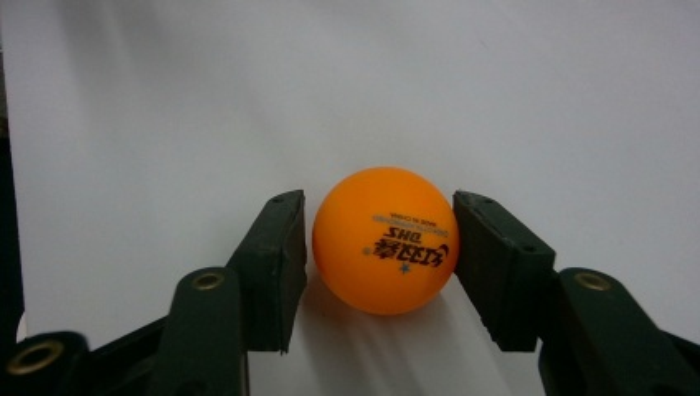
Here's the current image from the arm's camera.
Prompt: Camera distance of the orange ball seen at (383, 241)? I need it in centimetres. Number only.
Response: 6.8

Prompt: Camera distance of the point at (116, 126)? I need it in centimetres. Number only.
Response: 13.6

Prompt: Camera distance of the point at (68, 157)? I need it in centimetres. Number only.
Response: 12.9

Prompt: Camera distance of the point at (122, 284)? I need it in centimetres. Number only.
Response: 11.0

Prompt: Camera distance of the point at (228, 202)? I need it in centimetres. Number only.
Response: 12.5

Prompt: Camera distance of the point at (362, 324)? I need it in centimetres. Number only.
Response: 11.0

